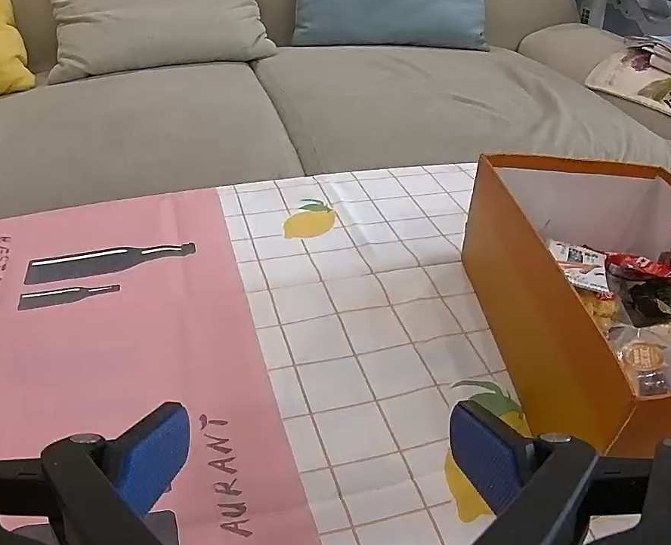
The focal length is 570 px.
[request] How much extra depth does the point at (441, 363) have over the point at (580, 425)? In centimetres, please. Answer in a sentence.
[reply] Relative to the point at (580, 425), the point at (441, 363) is further back by 12.4 cm.
[request] What's the distance from my viewpoint to the point at (327, 133)? In centimetres, please. Answer in a sentence.
[reply] The camera is separated from the point at (327, 133) by 80.8 cm.
[request] From this vantage point, how far off is the point at (132, 126)? In centimetres, please. Answer in a sentence.
[reply] From where the picture was taken, the point at (132, 126) is about 76.9 cm away.
